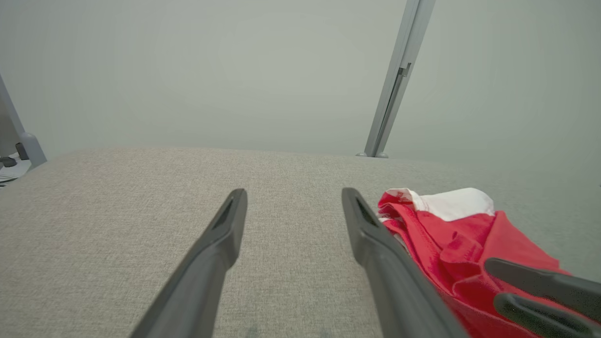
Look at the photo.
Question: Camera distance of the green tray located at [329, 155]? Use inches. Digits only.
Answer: not visible

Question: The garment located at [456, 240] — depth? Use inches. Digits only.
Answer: 6.3

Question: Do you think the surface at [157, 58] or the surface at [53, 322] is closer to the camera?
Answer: surface at [53, 322]

